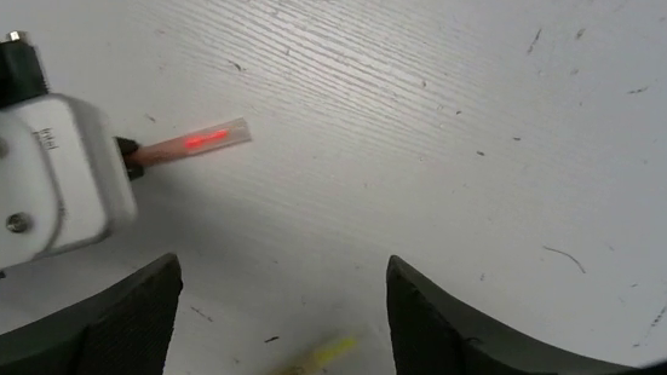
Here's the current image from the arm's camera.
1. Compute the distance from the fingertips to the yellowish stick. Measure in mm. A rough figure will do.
169 millimetres in a straight line.
